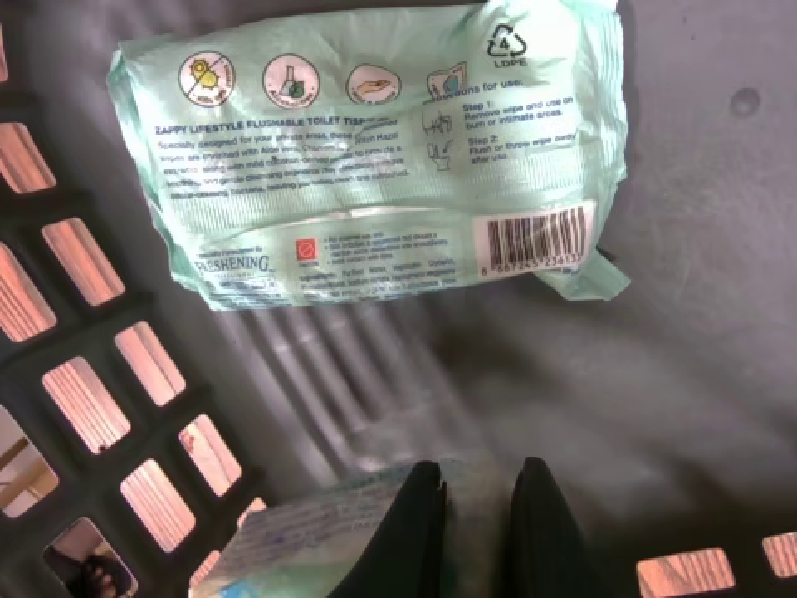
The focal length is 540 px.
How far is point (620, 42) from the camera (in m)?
0.128
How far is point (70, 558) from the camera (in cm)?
13.2
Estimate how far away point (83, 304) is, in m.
0.152
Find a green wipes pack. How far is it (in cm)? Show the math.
Pixel: (376, 148)
Edges: (135, 160), (625, 147)
Size in the image = sqrt((625 - 135)^2 + (160 - 147)^2) = 490 px
Physical size ≈ 12.0 cm
Distance from the camera = focal length * physical size / size in the image = 540 * 12.0 / 490 = 13.2 cm
